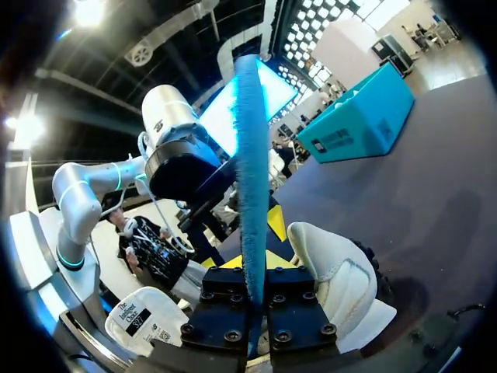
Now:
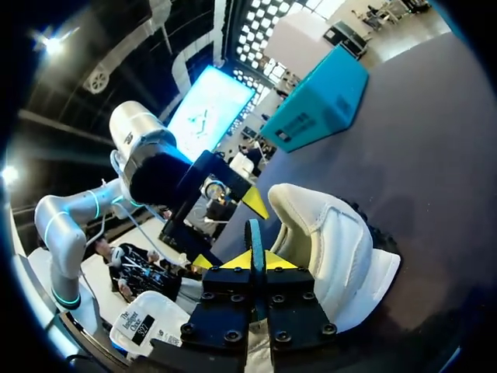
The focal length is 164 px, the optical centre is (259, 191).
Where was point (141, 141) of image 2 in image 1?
[171, 132]
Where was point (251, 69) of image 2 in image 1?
[296, 68]
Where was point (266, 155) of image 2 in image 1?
[299, 156]
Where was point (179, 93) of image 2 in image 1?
[222, 79]
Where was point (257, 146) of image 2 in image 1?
[291, 146]
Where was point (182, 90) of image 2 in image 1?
[225, 77]
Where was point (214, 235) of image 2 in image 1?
[231, 224]
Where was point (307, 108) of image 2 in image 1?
[348, 125]
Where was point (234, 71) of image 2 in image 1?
[280, 68]
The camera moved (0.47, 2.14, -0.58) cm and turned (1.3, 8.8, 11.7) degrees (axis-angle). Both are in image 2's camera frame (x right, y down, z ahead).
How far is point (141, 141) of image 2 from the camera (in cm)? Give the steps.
Match in image 1: (171, 132)
Lens distortion: too large to triangulate
Depth by eye ~ 18.7 cm
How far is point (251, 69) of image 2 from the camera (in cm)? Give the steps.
Match in image 1: (296, 68)
Lens distortion: too large to triangulate
Depth by eye ~ 571.3 cm
